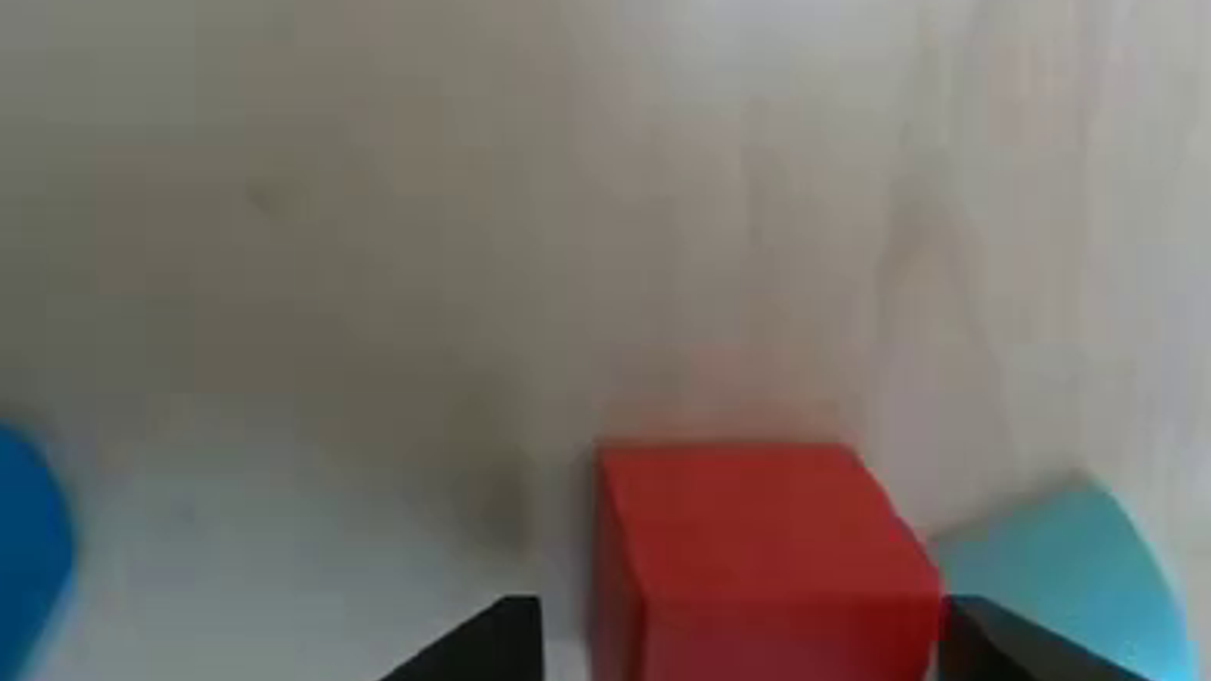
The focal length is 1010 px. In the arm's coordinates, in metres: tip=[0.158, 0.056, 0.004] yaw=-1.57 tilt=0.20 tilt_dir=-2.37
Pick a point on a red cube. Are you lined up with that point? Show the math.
Red cube: at (757, 626)
Going straight down, the gripper lands at: (741, 632)
Error right in the picture ≈ -0.002 m
Error up in the picture ≈ 0.012 m
Picture right, in the arm's axes = (cos(yaw), sin(yaw)) = (cos(-1.57), sin(-1.57)) = (0.001, -1.000)
Picture up, in the arm's axes = (-sin(yaw), cos(yaw)) = (1.000, 0.001)
Move = error right × picture right + error up × picture up = -0.002 × (0.001, -1.000) + 0.012 × (1.000, 0.001) = (0.012, 0.002) m
New position = tip + move = (0.158, 0.056) + (0.012, 0.002) = (0.170, 0.058) m
Length of the move = √(0.012² + 0.002²) = 0.012 m
Lined up (within 0.02 m)? 0.012 < 0.02, so yes
